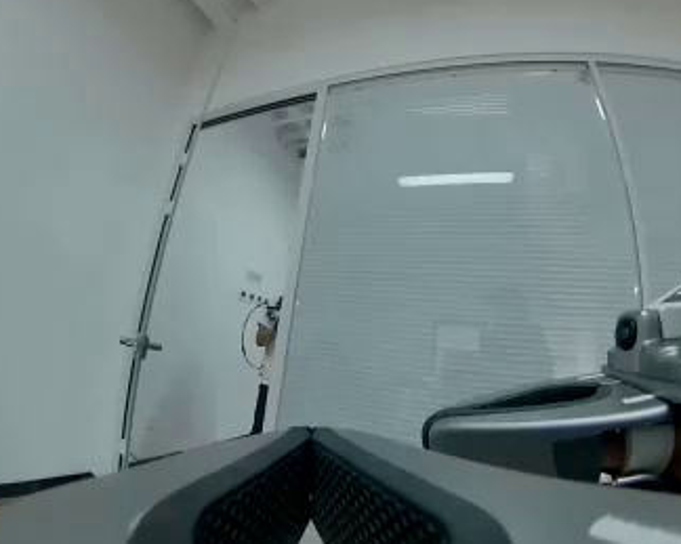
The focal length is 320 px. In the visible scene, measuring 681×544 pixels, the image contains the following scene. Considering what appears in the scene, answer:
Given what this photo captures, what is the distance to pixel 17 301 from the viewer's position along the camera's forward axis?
3.169ft

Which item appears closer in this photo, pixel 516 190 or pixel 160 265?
pixel 516 190

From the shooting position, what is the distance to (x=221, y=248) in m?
1.407

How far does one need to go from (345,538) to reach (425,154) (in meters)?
1.244

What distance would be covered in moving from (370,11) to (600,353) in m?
1.885

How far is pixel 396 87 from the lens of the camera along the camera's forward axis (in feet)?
4.212

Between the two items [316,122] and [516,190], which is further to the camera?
[316,122]

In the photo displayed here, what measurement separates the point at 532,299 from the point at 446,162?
0.563m

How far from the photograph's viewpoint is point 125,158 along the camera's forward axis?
147.3 cm

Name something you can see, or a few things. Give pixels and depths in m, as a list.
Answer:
- handle (137, 343): 0.762 m
- door (162, 284): 1.490 m

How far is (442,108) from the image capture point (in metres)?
1.188

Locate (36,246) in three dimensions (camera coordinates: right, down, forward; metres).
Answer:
(-1.345, -0.127, 1.052)

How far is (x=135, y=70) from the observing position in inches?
58.49

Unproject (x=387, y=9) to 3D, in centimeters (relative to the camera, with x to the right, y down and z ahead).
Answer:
(28.2, -140.9, 143.8)

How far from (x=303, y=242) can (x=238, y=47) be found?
1566mm

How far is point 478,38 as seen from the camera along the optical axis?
47.69 inches

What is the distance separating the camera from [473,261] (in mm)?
1009
